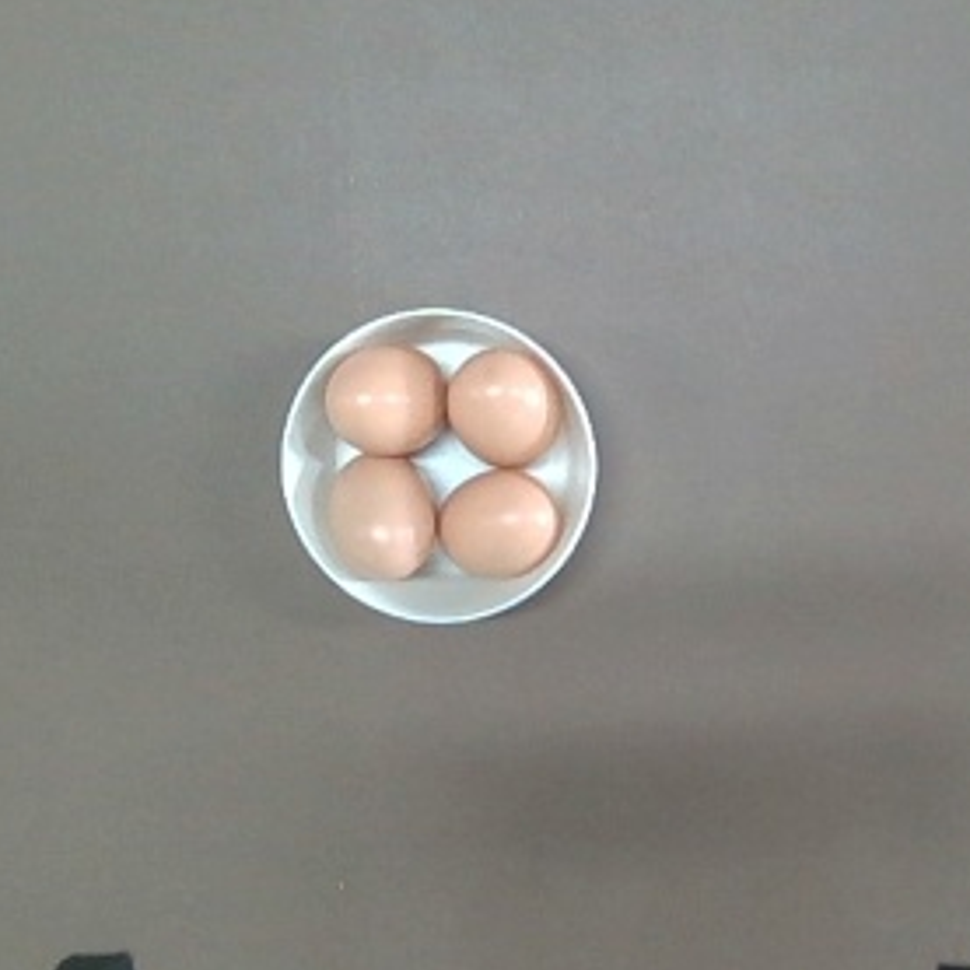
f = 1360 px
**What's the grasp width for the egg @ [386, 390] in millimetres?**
43

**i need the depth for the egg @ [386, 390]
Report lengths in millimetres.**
504

